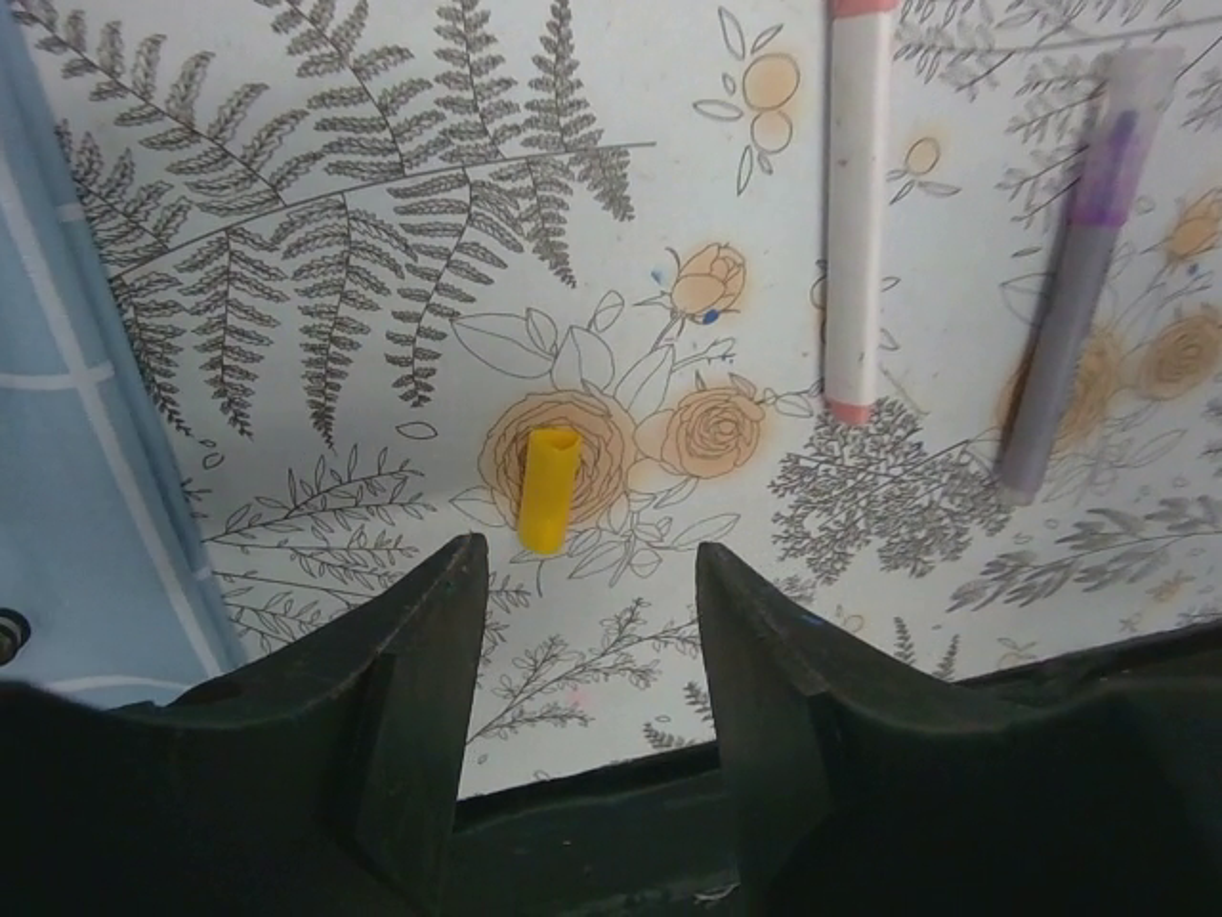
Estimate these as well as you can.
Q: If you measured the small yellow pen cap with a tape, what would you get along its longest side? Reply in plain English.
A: Around 1.3 inches, longest side.
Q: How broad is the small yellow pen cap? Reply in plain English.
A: It measures about 0.5 inches.
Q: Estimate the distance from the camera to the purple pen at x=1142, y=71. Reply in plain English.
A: The purple pen at x=1142, y=71 sits about 6.9 inches away.
